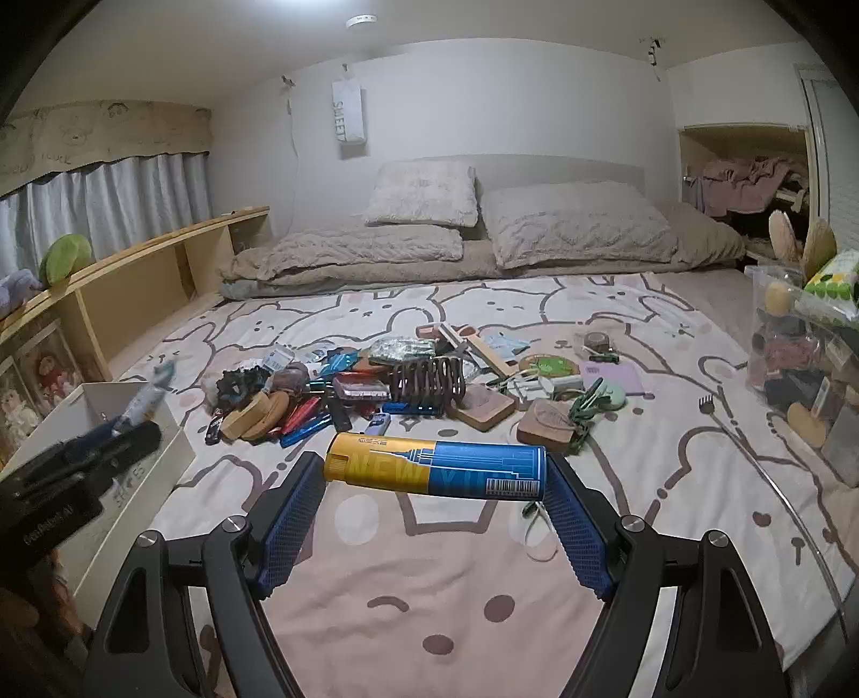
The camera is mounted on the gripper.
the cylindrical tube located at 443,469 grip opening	1.8 cm
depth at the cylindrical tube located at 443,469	10.3 cm
